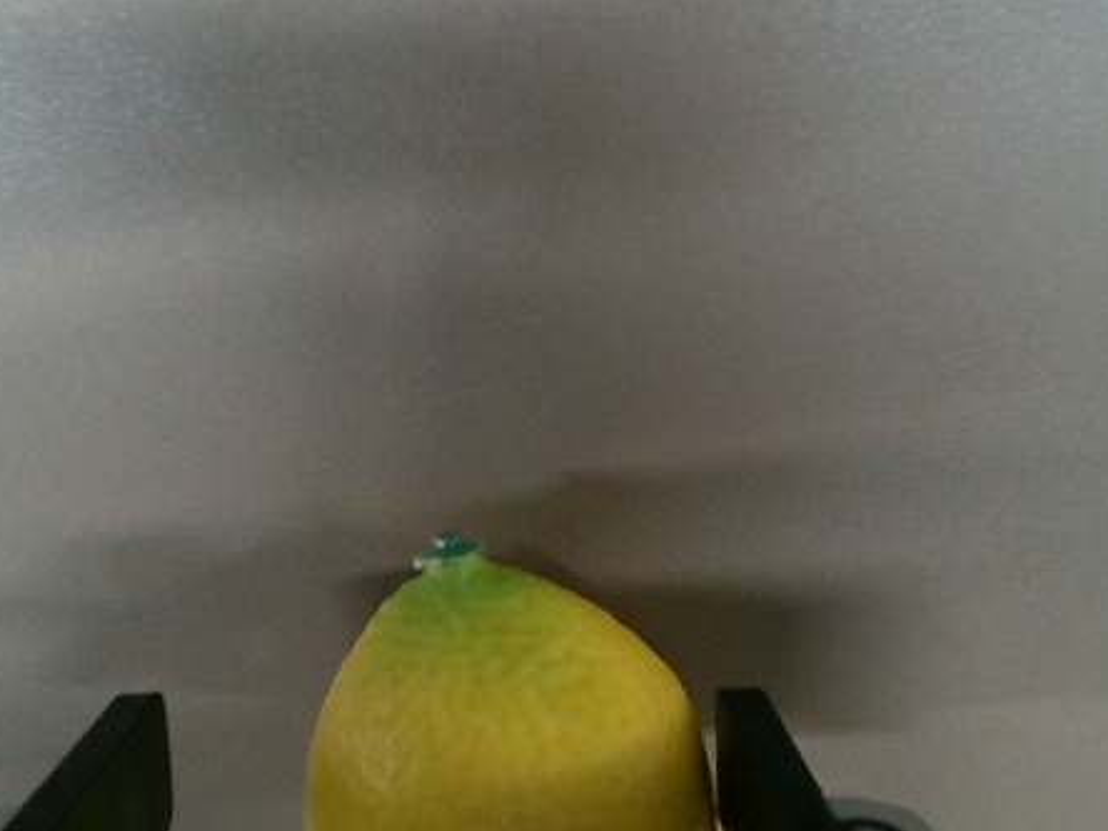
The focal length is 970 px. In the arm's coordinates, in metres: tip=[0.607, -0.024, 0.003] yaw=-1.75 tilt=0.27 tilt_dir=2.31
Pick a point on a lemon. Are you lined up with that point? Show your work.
Lemon: pixel (510, 787)
Going straight down, the gripper lands at: (444, 707)
Gap right in the picture ≈ 0.016 m
Gap up in the picture ≈ 0.016 m (measured in the arm's xy plane; from this camera angle, the point appears below the landing spot)
Picture right, in the arm's axes = (cos(yaw), sin(yaw)) = (cos(-1.75), sin(-1.75)) = (-0.178, -0.984)
Picture up, in the arm's axes = (-sin(yaw), cos(yaw)) = (0.984, -0.178)
Move = gap right × picture right + gap up × picture up = 0.016 × (-0.178, -0.984) + 0.016 × (0.984, -0.178) = (0.013, -0.019) m
New position = tip + move = (0.607, -0.024) + (0.013, -0.019) = (0.620, -0.043) m
Distance to move = √(0.013² + (-0.019)²) = 0.023 m
Lined up (within 0.02 m)? 0.023 ≥ 0.02, so no
